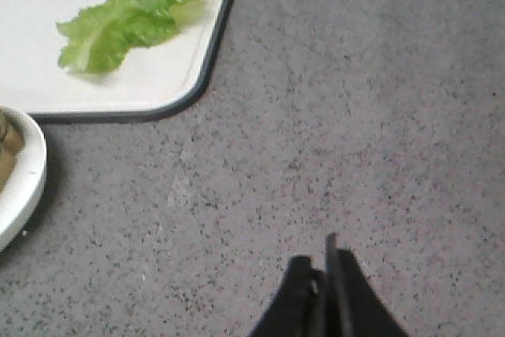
For the lettuce to come early in a sideways sweep across the picture, which side should the sweep start on, right or left?

left

From which side should air be blown at the lettuce to move it toward the photo's middle, right or left?

left

